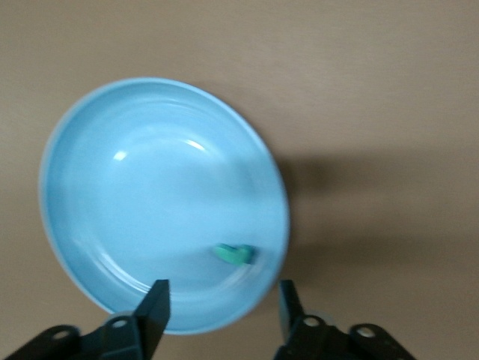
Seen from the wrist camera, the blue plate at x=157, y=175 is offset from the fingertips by 0.057 m left.
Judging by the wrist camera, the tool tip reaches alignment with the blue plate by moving up.
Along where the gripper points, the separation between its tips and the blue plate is 0.073 m.
